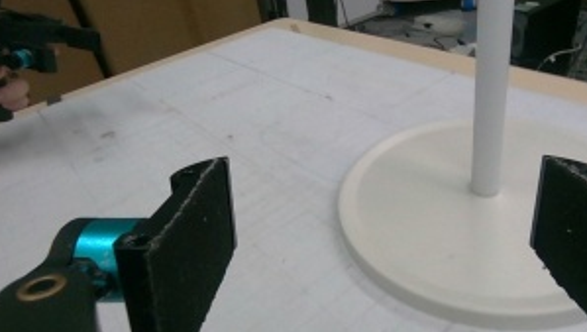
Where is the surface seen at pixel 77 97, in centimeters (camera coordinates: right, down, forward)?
(-30.3, -9.8, 63.9)

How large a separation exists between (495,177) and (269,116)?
0.258 meters

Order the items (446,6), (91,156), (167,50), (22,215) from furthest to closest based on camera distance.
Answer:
(446,6)
(167,50)
(91,156)
(22,215)

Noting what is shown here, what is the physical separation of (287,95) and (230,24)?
171.2 cm

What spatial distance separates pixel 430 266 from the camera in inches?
9.23

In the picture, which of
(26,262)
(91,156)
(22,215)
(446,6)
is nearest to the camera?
(26,262)

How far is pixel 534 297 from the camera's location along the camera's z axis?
0.202 meters

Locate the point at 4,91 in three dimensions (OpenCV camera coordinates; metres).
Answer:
(-0.301, -0.079, 0.482)

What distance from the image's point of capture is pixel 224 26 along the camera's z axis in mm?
2070

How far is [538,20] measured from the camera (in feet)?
4.663

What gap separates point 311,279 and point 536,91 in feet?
1.000

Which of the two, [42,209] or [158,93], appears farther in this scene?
[158,93]

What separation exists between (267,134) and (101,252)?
1.172ft

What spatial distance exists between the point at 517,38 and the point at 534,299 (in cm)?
151.7

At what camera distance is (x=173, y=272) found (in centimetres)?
7.4

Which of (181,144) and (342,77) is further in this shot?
(342,77)

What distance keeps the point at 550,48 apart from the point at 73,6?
1845mm

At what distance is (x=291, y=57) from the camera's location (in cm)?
60.8

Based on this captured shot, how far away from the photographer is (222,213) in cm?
9.8

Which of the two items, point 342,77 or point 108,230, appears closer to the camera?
point 108,230

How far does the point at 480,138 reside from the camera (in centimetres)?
26.0

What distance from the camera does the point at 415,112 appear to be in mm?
403

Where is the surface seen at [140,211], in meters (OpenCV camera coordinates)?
(-0.124, 0.037, 0.366)
